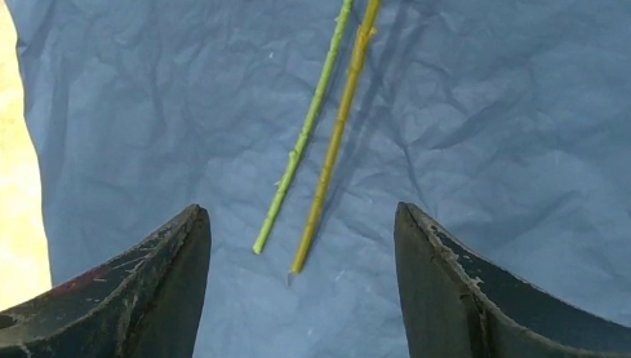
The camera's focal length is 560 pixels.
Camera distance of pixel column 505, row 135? About 0.271 metres
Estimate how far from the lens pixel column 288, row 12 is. About 0.331 metres
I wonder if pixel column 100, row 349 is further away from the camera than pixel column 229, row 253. No
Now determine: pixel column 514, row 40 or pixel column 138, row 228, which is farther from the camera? Pixel column 138, row 228
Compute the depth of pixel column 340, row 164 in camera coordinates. About 0.313 metres
